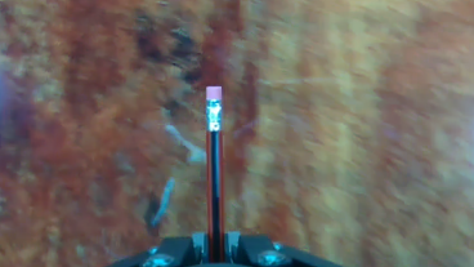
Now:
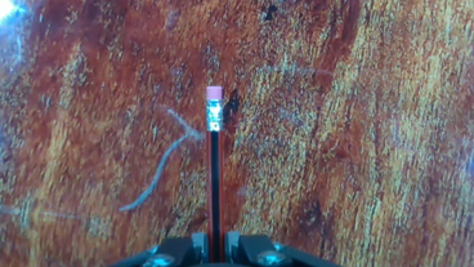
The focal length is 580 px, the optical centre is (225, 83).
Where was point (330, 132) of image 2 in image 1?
[253, 217]
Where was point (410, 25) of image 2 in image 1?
[311, 96]
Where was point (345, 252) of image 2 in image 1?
out of view
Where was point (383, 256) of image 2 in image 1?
out of view
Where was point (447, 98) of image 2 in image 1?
[362, 163]
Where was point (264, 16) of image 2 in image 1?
[167, 112]
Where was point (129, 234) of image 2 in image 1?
out of view
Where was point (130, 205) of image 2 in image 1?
out of view
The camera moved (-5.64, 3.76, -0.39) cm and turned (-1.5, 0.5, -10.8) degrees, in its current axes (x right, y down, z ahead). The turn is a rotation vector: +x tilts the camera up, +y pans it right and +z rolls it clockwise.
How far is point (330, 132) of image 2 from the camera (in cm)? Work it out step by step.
Match in image 1: (253, 217)
Lens distortion: small
Without the rotation = (253, 217) rotated by (1.5, -0.5, 10.8) degrees = (224, 204)
Disparity in x = 224 - 330 = -106 px
Pixels from centre = 224 - 225 = -1 px
Depth = (focal length * move right - pixels from centre * move ahead) / disparity = (580 * (-5.64) - (-1) * (-0.39)) / (-106) = (-3271.2 - 0.39) / (-106) = -3271.59 / (-106) = 30.9 cm
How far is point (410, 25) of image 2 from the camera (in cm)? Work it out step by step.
Match in image 1: (311, 96)
Lens distortion: small
Without the rotation = (311, 96) rotated by (1.5, -0.5, 10.8) degrees = (303, 96)
Disparity in x = 303 - 410 = -107 px
Pixels from centre = 303 - 225 = 78 px
Depth = (focal length * move right - pixels from centre * move ahead) / disparity = (580 * (-5.64) - 78 * (-0.39)) / (-107) = (-3271.2 - (-30.42)) / (-107) = -3240.78 / (-107) = 30.3 cm
